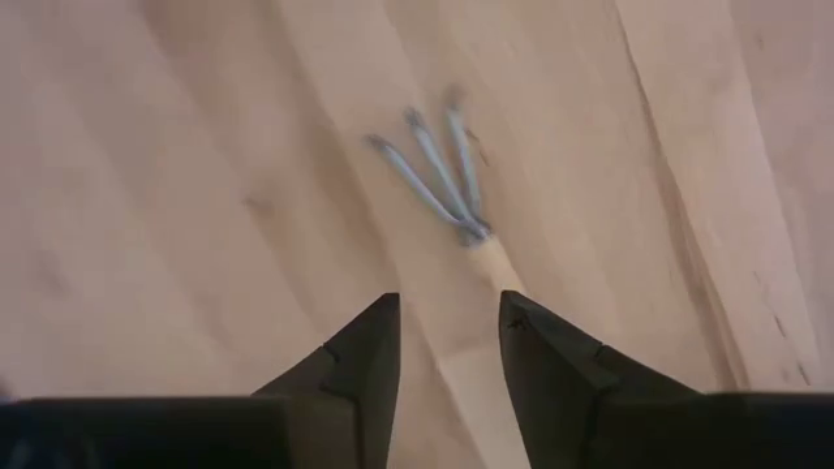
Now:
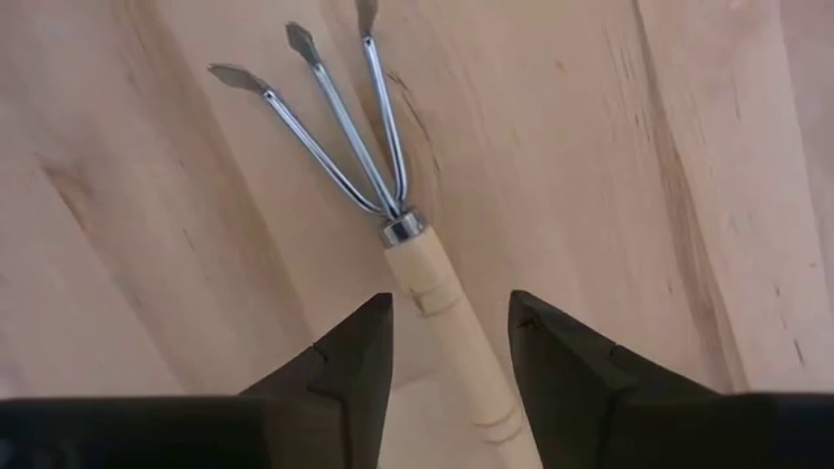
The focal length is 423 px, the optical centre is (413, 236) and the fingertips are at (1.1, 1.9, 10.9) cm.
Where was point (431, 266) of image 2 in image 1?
[495, 260]
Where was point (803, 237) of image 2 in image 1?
[776, 237]
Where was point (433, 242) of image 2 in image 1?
[496, 244]
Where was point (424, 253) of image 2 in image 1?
[490, 251]
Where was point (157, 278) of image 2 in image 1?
[309, 270]
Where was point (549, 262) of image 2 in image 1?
[580, 259]
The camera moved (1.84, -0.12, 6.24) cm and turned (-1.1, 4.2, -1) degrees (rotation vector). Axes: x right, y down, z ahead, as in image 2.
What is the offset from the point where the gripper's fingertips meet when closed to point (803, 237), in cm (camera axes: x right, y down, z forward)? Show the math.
Match in image 1: (776, 237)
Lens distortion: small
Corrected for the turn = (776, 237) rotated by (1.1, -4.2, 1) degrees = (725, 235)
Shift in x = 725 - 803 = -78 px
Pixels from centre = 725 - 413 = 312 px
Depth = (focal length * move right - pixels from centre * move ahead) / shift = (423 * 1.84 - 312 * 6.24) / (-78) = (778.32 - 1946.88) / (-78) = -1168.56 / (-78) = 15.0 cm
Right of the camera: about 14.0 cm
Down from the camera: about 0.0 cm
Offset = (right, down, depth) - fingertips = (14.0, 0.0, 15.0) - (1.1, 1.9, 10.9) = (12.9, -1.9, 4.1) cm
Between the fingers? no
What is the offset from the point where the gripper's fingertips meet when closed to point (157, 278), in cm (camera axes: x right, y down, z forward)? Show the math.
Match in image 1: (309, 270)
Lens distortion: small
Corrected for the turn = (309, 270) rotated by (1.1, -4.2, 1) degrees = (275, 260)
Shift in x = 275 - 157 = 118 px
Pixels from centre = 275 - 413 = -138 px
Depth = (focal length * move right - pixels from centre * move ahead) / shift = (423 * 1.84 - (-138) * 6.24) / 118 = (778.32 - (-861.12)) / 118 = 1639.44 / 118 = 13.9 cm
Right of the camera = (x - centre x) * depth / focal length = (157 - 413) * 13.9 / 423 = -8.4 cm
Down from the camera = (y - centre y) * depth / focal length = (278 - 236) * 13.9 / 423 = 1.4 cm
Offset = (right, down, depth) - fingertips = (-8.4, 1.4, 13.9) - (1.1, 1.9, 10.9) = (-9.5, -0.5, 3.0) cm
Between the fingers? no
